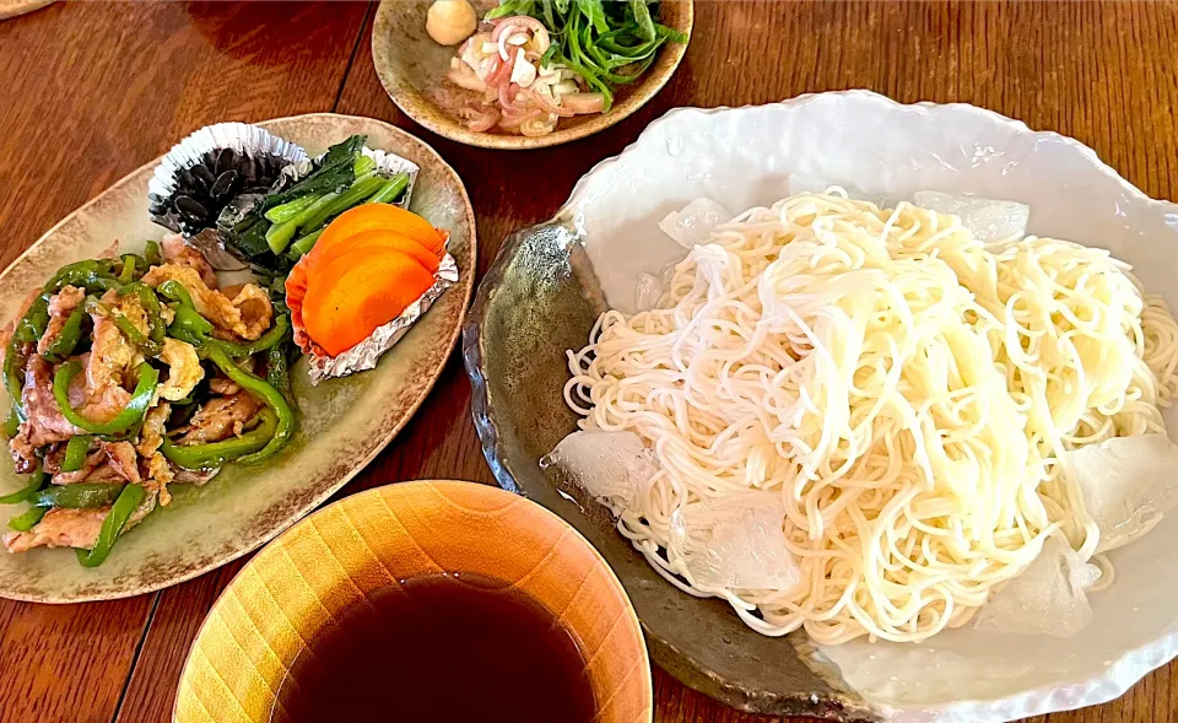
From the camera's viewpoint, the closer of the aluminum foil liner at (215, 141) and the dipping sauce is the dipping sauce.
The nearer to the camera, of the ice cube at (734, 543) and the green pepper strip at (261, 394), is the ice cube.
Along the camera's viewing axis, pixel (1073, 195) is 37.8 centimeters out.
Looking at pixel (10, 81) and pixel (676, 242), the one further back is pixel (10, 81).
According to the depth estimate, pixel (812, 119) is 39.8 centimeters from the camera.
